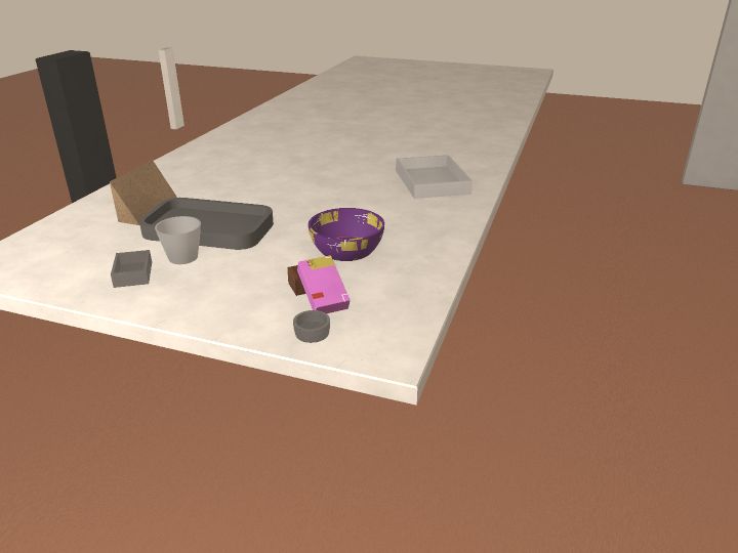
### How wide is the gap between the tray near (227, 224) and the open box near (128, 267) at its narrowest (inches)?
3

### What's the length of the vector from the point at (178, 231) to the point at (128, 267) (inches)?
4

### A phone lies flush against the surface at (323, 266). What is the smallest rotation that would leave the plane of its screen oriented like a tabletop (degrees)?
24

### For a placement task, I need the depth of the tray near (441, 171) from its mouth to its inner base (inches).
1

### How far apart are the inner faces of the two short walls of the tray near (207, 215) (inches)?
8

